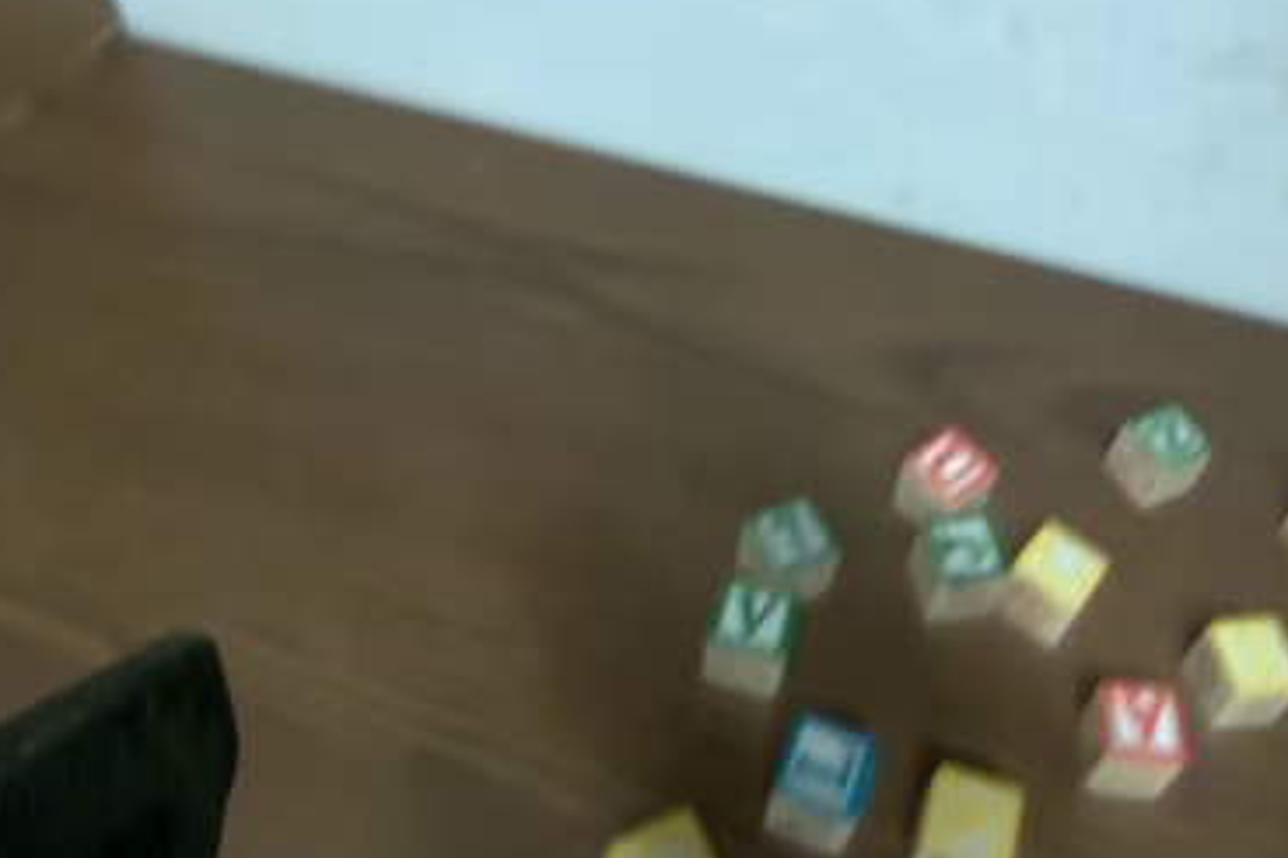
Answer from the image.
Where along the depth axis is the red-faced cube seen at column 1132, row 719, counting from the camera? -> I'd estimate 41.5 centimeters.
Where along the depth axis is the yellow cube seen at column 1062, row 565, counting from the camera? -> I'd estimate 45.9 centimeters.
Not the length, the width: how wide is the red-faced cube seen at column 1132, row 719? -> The red-faced cube seen at column 1132, row 719: about 3.7 centimeters.
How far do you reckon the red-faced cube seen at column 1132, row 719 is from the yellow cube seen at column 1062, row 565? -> Around 6.6 centimeters.
